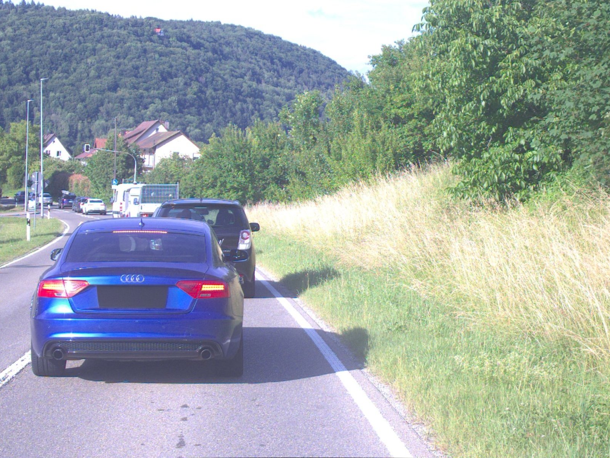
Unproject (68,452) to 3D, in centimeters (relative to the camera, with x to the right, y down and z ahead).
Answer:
(-146, 137, 805)

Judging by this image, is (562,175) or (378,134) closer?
(562,175)

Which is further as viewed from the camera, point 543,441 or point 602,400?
point 602,400

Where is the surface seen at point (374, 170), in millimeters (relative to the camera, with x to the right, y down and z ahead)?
(2714, -2253, 50771)

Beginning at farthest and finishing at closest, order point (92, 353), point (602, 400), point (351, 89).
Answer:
1. point (351, 89)
2. point (92, 353)
3. point (602, 400)

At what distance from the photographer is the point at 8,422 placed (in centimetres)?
904

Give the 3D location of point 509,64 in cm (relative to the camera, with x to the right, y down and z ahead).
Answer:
(435, -346, 2776)

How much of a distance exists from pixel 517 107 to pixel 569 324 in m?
15.3

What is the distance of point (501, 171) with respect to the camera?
2865cm

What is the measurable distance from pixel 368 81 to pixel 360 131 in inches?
358

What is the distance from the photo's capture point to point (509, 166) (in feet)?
93.5

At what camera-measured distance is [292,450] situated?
8.27 m

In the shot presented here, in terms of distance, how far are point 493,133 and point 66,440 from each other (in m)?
21.9

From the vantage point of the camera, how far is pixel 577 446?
723cm

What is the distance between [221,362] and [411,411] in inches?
68.3

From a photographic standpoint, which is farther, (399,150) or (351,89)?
(351,89)

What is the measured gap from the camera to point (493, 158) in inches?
1148

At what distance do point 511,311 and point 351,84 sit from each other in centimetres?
4375

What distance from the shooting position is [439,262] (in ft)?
72.9

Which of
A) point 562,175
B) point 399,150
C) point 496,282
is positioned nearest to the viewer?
point 496,282

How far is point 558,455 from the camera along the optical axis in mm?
7321

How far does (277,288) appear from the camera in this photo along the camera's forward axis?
933 inches

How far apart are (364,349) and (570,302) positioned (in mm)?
2270
